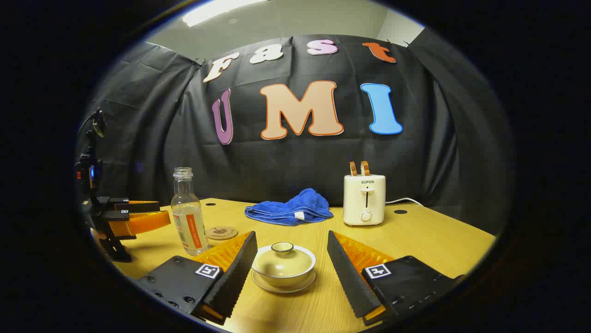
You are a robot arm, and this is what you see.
(1) Can you tell how far the white toaster near [364, 199] is from the camera?
(A) 80.0 cm
(B) 163.8 cm
(C) 39.1 cm
(D) 19.1 cm
Solution: C
(2) what is distance between the white toaster near [364, 199] and the crumpled blue towel near [290, 212]
(A) 48.3 cm
(B) 25.4 cm
Solution: B
(3) Quick sanity check: the crumpled blue towel near [290, 212] more than 100 cm out from the camera?
(A) Yes
(B) No
Solution: B
